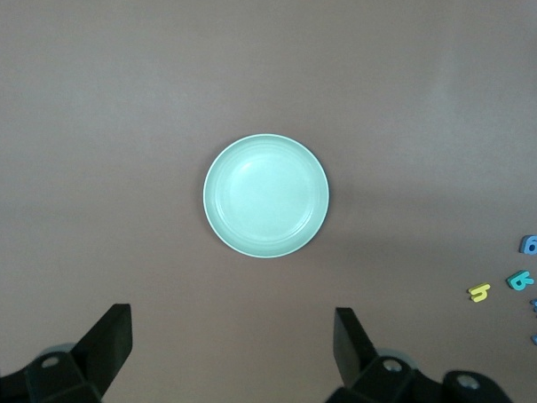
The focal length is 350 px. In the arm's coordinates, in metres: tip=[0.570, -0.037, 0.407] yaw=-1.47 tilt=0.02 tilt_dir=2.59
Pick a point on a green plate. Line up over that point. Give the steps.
Green plate: at (265, 185)
Where the gripper would land: (252, 206)
Error right in the picture ≈ 0.023 m
Error up in the picture ≈ 0.034 m
Picture right, in the arm's axes = (cos(yaw), sin(yaw)) = (cos(-1.47), sin(-1.47)) = (0.101, -0.995)
Picture up, in the arm's axes = (-sin(yaw), cos(yaw)) = (0.995, 0.101)
Move = error right · picture right + error up · picture up = 0.023 · (0.101, -0.995) + 0.034 · (0.995, 0.101) = (0.036, -0.019) m
Target = tip + move = (0.570, -0.037) + (0.036, -0.019) = (0.606, -0.056) m
Length of the move = √(0.036² + (-0.019)²) = 0.041 m
Lined up to begin with (within 0.02 m)? 0.041 ≥ 0.02, so no
